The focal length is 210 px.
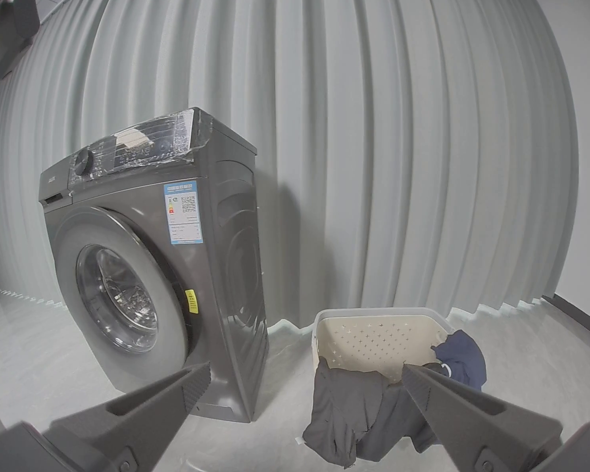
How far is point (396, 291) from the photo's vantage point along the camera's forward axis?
97.8 cm

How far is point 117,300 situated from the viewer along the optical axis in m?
0.52

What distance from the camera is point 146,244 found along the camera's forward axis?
0.36 m

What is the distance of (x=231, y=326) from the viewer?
43.5 centimetres

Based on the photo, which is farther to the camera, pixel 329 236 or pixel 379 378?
pixel 329 236

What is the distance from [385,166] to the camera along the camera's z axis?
2.742ft

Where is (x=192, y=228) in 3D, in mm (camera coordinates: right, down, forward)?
(-182, -17, 347)

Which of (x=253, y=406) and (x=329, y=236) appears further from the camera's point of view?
(x=329, y=236)

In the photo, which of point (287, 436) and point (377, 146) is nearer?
point (287, 436)

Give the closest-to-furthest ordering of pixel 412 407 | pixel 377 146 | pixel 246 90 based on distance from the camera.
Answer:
1. pixel 412 407
2. pixel 246 90
3. pixel 377 146

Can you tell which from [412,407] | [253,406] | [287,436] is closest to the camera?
[412,407]

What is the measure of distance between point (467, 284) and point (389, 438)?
103.7 centimetres

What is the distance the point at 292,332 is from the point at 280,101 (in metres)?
1.08

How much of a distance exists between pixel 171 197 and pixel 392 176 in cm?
81.6

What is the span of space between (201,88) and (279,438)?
1320 mm

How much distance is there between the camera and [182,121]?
0.31m

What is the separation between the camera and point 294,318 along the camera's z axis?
98.3 cm

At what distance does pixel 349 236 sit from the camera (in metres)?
0.88

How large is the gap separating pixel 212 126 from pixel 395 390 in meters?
0.63

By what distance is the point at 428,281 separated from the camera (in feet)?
3.00

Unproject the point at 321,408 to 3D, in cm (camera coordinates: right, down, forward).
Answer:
(5.2, 35.2, 33.3)

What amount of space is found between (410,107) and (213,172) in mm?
889

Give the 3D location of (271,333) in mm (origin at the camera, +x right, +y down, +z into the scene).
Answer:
(-123, 489, 964)
